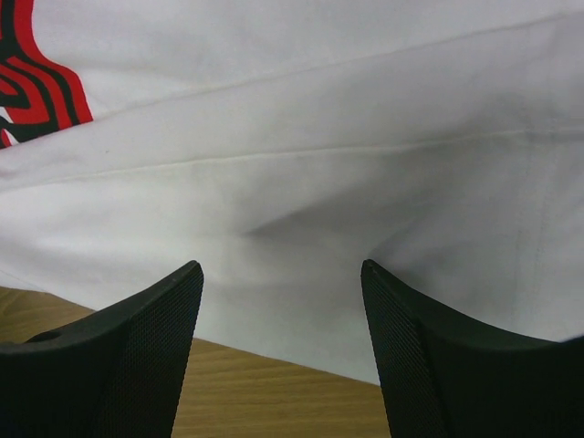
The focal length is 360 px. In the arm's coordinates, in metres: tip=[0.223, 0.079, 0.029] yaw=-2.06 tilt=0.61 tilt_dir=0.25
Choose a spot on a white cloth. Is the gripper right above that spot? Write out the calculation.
White cloth: pixel (278, 143)
Spot straight below the gripper: (298, 248)
Error right in the image ≈ -0.007 m
Error up in the image ≈ 0.048 m
Image right, in the arm's axes = (cos(yaw), sin(yaw)) = (cos(-2.06), sin(-2.06)) = (-0.470, -0.883)
Image up, in the arm's axes = (-sin(yaw), cos(yaw)) = (0.883, -0.470)
Move = error right × image right + error up × image up = -0.007 × (-0.470, -0.883) + 0.048 × (0.883, -0.470) = (0.046, -0.016) m
Goal = tip + move = (0.223, 0.079) + (0.046, -0.016) = (0.269, 0.063) m
Length of the move = √(0.046² + (-0.016)²) = 0.049 m
Lined up (within 0.02 m)? 0.049 ≥ 0.02, so no
